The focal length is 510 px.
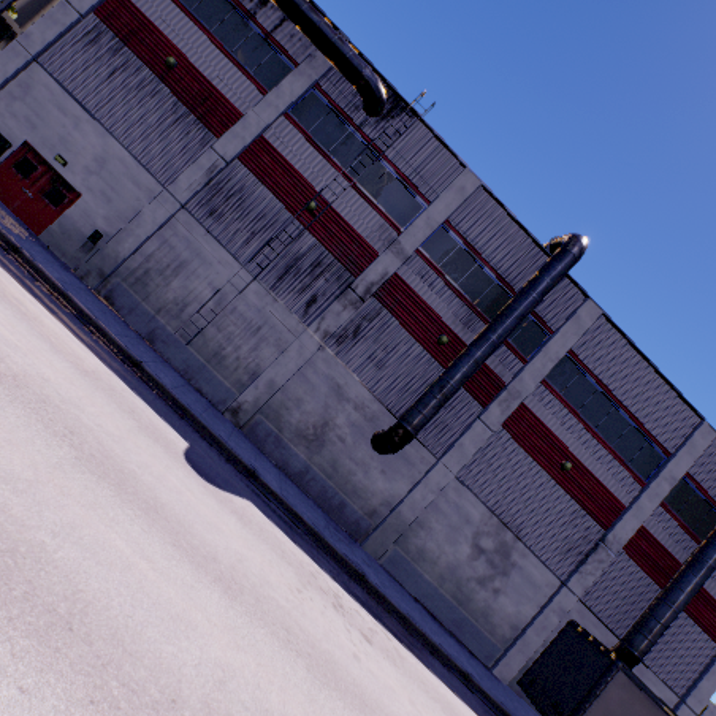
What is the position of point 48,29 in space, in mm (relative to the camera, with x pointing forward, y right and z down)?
(19327, -12227, -12965)

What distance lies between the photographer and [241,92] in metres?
20.8

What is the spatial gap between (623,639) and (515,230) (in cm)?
1816

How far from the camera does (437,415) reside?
22172mm

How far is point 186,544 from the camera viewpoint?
27.4ft

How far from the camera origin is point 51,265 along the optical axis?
1696 centimetres

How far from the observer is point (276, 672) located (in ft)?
24.0

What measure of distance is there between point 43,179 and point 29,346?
43.5 ft

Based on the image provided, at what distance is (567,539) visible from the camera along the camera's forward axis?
76.0 feet

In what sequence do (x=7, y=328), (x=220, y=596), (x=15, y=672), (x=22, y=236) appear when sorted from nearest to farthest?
(x=15, y=672) < (x=220, y=596) < (x=7, y=328) < (x=22, y=236)

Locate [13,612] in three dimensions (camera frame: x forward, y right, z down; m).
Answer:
(4.36, -3.03, 2.22)

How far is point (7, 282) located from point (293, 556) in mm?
9902

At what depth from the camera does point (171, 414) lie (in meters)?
14.8

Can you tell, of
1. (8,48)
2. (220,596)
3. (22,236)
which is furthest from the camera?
(8,48)

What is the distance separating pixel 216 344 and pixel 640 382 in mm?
19147

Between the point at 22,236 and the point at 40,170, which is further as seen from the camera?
the point at 40,170

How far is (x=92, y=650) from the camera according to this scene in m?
4.76

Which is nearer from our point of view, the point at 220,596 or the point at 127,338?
the point at 220,596

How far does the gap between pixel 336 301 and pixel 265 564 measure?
1254 cm

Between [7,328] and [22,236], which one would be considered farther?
[22,236]

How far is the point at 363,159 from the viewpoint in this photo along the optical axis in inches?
859

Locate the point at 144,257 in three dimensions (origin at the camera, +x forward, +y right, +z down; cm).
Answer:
(2011, -864, -408)

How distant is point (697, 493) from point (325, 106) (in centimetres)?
2444
